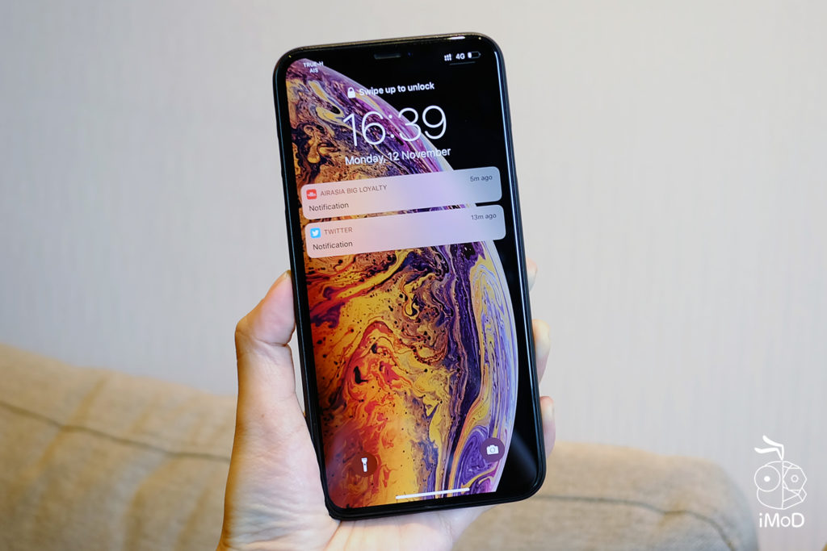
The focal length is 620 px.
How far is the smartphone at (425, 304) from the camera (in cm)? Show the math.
Edges: (386, 39), (432, 510)
Physical size across the line of sight ≈ 15.8 cm
Size in the image = √((432 − 386)² + (510 − 39)²) = 473 px
Distance from the camera = focal length × physical size / size in the image = 620 × 15.8 / 473 = 20.7 cm
